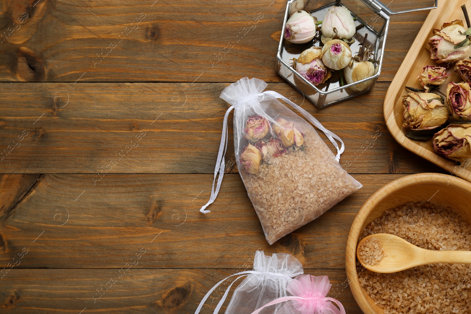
Prompt: Looking at this photo, what's the depth of the dried rose bud @ (424, 111), in centimetres?
Response: About 34.0 cm.

Prompt: Give your best guess for how wide the dried rose bud @ (424, 111) is. In centimetres, please.
Response: About 3.1 cm.

Prompt: the depth at the white organza pouch @ (280, 159), in centimetres?
Response: About 35.5 cm.

Prompt: how far between the dried rose bud @ (424, 111) and the white organza pouch @ (280, 159)
In centimetres, please.
Response: About 12.5 cm.

